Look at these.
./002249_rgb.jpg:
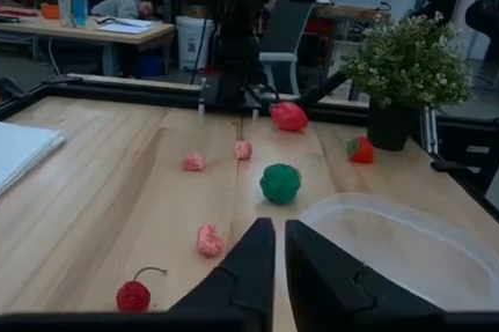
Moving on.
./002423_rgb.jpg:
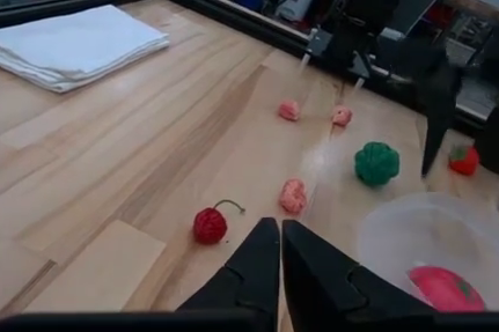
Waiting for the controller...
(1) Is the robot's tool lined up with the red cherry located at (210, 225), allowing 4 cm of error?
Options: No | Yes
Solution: No
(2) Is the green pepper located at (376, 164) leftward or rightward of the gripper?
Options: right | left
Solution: right
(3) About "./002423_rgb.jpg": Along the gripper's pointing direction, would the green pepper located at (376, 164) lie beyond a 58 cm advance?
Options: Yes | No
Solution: No
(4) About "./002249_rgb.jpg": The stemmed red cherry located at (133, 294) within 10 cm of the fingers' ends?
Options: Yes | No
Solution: No
